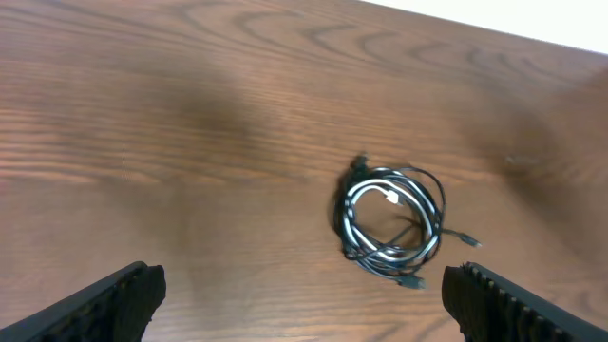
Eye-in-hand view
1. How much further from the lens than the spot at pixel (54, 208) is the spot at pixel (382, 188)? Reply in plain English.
Depth difference is 119 mm.
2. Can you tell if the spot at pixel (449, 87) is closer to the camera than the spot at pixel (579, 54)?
yes
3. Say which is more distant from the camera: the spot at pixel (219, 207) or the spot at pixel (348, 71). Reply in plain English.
The farther one is the spot at pixel (348, 71).
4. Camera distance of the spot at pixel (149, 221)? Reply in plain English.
About 330 mm.
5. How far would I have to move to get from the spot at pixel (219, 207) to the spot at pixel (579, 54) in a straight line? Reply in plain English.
That's roughly 920 mm.
